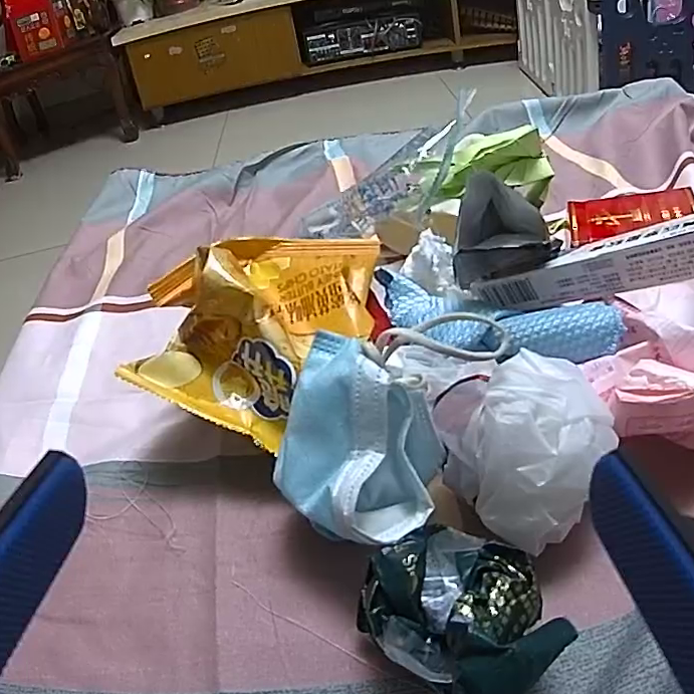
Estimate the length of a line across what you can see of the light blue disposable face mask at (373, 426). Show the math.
Physical size ≈ 6.3 cm
Endpoints: (293, 392), (445, 458)
Size in the image = sqrt((445 - 293)^2 + (458 - 392)^2) = 166 px
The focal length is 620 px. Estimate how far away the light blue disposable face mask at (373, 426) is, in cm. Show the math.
Depth = focal length * physical size / size in the image = 620 * 6.3 / 166 = 23.5 cm
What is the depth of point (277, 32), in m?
2.08
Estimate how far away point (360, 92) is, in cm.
216.3
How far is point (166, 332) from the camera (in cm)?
39.1
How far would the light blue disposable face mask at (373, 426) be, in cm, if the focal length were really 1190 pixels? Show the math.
Depth = focal length * physical size / size in the image = 1190 * 6.3 / 166 = 45.2 cm
